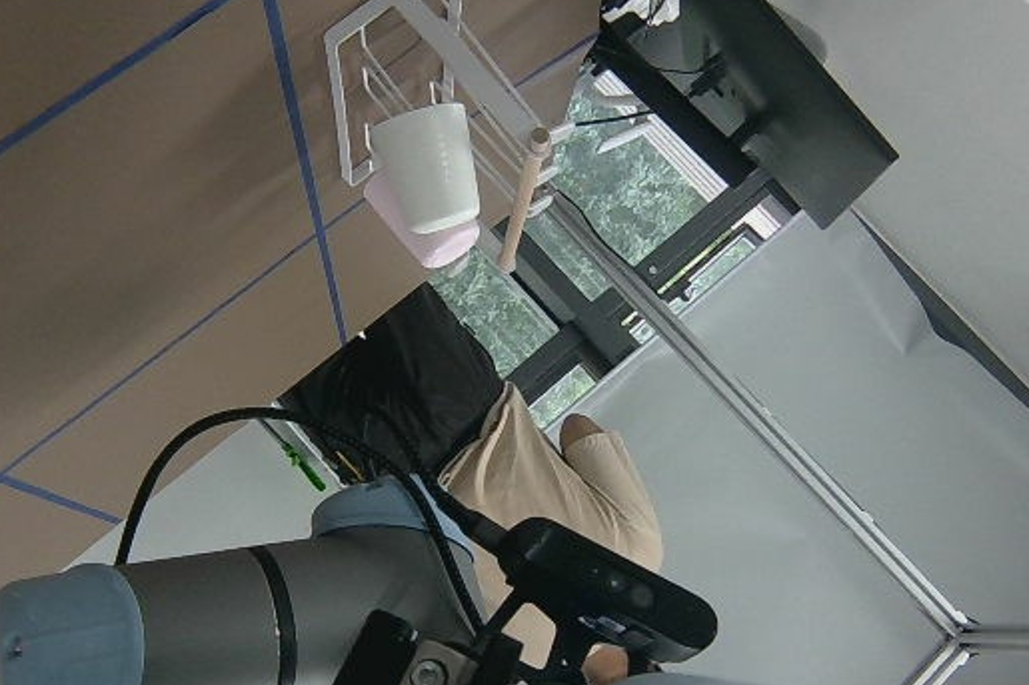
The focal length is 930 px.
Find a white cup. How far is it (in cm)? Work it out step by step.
Position in the image: (420, 146)
Edges: (412, 110), (442, 228)
Size in the image = √((442 - 412)² + (228 - 110)²) = 122 px
Real size ≈ 8.7 cm
Depth = focal length · real size / size in the image = 930 · 8.7 / 122 = 66.3 cm
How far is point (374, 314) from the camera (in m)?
1.337
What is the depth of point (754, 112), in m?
1.158
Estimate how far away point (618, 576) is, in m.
0.364
